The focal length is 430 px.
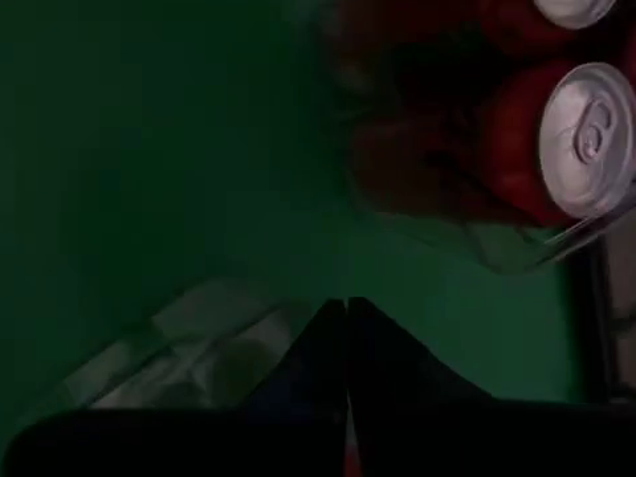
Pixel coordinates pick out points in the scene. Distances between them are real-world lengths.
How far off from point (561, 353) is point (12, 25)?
43.5 cm

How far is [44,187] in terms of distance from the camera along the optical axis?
0.647ft

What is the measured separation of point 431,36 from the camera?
0.17 meters

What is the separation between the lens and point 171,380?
0.24 m

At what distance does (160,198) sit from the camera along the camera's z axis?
22.0cm

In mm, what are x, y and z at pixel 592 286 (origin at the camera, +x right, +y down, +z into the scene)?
(222, 39, 359)

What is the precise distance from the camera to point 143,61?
20.8cm

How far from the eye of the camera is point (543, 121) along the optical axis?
0.15 m

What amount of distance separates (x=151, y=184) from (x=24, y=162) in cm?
5.8

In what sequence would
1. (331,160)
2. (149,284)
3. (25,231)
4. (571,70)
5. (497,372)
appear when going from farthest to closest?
(497,372) → (331,160) → (149,284) → (25,231) → (571,70)

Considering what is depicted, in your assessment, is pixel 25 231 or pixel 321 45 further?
pixel 321 45

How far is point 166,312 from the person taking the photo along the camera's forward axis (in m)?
0.23

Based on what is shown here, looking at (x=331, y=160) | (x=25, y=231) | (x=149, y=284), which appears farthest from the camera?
(x=331, y=160)

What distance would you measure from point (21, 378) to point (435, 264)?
0.25 m

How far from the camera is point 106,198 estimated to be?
0.21 m

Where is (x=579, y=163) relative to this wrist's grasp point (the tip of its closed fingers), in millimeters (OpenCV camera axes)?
(89, -46, 49)

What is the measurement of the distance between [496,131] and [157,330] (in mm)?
189

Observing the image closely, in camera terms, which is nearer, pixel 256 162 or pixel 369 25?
pixel 369 25

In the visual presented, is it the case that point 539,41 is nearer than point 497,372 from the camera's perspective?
Yes

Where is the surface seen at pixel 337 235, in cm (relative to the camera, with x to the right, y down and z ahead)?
(1.1, -0.2, 26.7)

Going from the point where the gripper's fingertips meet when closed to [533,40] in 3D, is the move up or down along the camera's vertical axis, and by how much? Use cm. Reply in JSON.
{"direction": "up", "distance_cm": 8.8}

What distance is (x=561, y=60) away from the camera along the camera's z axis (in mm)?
159

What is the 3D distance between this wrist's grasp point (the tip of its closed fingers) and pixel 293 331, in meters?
0.16

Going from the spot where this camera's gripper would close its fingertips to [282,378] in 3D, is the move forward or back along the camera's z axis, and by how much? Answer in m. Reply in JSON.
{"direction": "back", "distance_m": 0.045}

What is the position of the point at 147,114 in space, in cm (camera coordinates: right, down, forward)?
(-8.6, -6.3, 21.2)

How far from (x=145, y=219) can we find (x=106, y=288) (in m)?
0.04

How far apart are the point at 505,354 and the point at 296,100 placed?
253 mm
